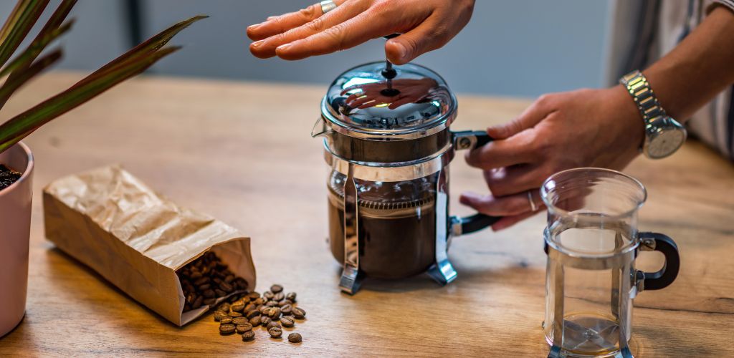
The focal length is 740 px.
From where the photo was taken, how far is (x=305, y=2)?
246 centimetres

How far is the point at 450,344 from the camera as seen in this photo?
0.84 m

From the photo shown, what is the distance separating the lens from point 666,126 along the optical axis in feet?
3.28

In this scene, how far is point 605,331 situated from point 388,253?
27 cm

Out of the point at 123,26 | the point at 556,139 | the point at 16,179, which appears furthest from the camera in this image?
the point at 123,26

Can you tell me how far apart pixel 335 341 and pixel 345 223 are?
144 mm

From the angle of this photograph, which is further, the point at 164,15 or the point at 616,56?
the point at 164,15

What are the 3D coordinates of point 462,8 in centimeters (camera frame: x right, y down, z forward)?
(12, -21, 92)

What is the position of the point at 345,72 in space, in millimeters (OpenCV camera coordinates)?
(-27, -131, 917)

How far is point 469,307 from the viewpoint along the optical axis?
0.91 m

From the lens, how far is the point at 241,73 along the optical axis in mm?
2695

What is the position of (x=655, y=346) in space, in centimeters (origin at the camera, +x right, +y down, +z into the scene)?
(32, 19, 83)

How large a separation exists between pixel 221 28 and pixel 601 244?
2.03 m

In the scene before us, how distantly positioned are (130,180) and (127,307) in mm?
203

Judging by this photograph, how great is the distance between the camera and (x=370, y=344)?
85cm

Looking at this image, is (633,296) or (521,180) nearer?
(633,296)

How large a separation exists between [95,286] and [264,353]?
0.28 m

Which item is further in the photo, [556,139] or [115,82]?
[556,139]

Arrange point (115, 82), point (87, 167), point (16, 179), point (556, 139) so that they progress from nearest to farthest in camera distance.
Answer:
point (115, 82), point (16, 179), point (556, 139), point (87, 167)

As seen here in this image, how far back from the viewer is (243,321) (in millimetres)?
879

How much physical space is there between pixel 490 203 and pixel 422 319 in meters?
0.21

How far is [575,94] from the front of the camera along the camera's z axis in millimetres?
1014

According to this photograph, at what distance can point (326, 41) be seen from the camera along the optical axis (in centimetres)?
81
